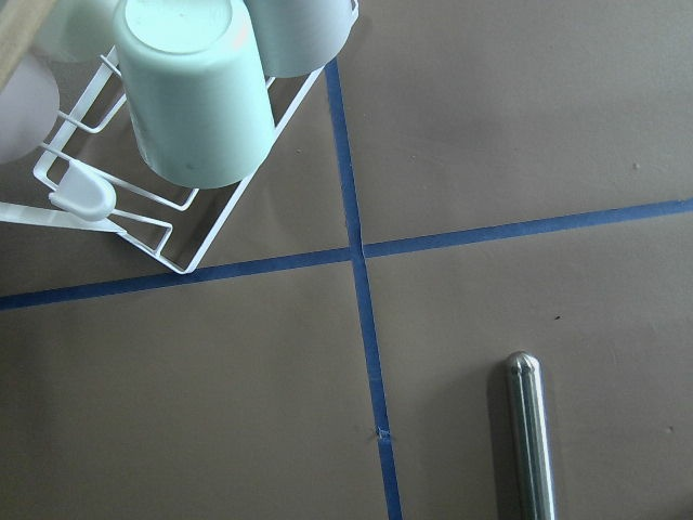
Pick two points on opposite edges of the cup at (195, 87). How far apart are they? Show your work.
Actual size ≈ 6.3 cm
Opposite edges: (128, 103), (262, 73)
Apparent size = √((262 − 128)² + (103 − 73)²) = 137 px
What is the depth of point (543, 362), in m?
0.36
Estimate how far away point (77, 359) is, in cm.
36.4
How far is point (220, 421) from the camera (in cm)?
36.4
